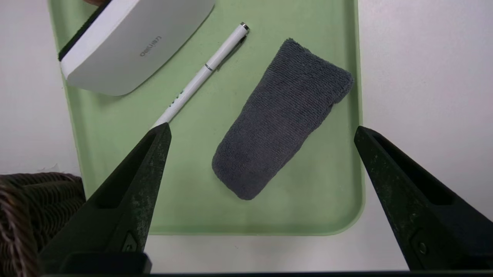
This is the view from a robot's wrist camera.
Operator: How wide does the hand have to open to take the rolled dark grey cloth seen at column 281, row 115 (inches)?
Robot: It's about 2.0 in across.
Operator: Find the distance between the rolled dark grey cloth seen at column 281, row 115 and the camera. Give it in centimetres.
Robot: The depth is 17.2 cm.
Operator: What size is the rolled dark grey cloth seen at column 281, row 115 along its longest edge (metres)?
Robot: About 0.116 m.
